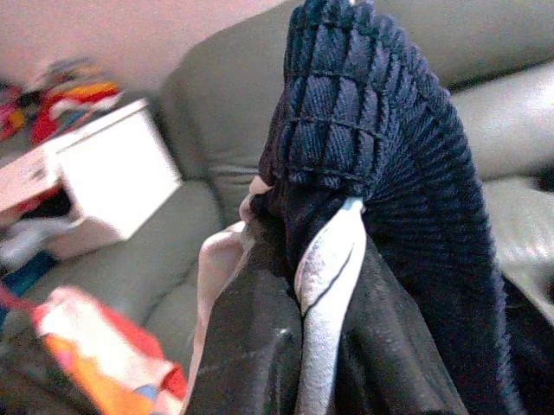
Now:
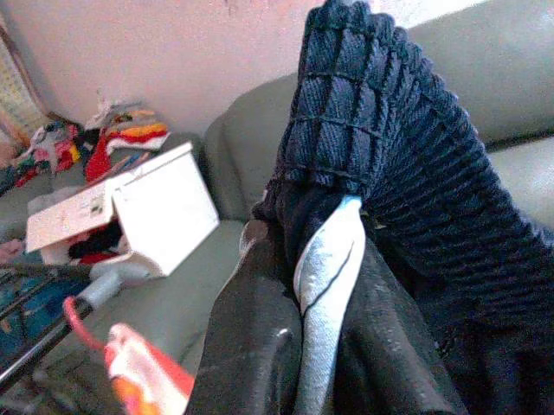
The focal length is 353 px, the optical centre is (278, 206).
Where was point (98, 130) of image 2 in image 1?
[41, 92]
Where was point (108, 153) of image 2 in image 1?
[54, 116]
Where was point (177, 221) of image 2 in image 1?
[134, 184]
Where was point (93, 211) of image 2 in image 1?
[34, 177]
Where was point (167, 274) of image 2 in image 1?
[126, 237]
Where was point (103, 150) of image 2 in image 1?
[47, 113]
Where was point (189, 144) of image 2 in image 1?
[140, 102]
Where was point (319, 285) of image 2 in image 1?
moved
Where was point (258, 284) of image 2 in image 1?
on the gripper
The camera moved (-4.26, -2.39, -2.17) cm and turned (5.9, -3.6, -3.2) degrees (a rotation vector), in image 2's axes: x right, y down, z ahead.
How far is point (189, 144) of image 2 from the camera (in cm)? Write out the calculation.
Match in image 1: (140, 102)
Lens distortion: small
With the camera's turn undone = (140, 102) rotated by (-5.9, 3.6, 3.2) degrees = (173, 136)
Shift in x = 173 − 189 = -16 px
Pixels from centre = 173 − 278 = -105 px
Depth = (focal length × move right − pixels from centre × move ahead) / shift = (353 × (-4.26) − (-105) × (-2.17)) / (-16) = (-1503.78 − 227.85) / (-16) = -1731.63 / (-16) = 108.2 cm
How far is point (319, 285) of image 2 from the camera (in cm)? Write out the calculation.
Match in image 1: it moved, so can't triangulate
Depth by eye ≈ 6.1 cm
